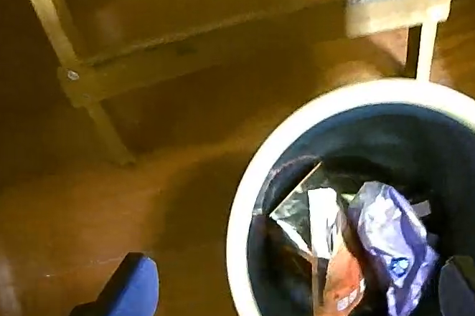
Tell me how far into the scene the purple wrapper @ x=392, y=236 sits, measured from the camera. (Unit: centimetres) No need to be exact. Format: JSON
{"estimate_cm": 40}
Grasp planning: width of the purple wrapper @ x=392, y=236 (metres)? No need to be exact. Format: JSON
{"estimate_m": 0.06}
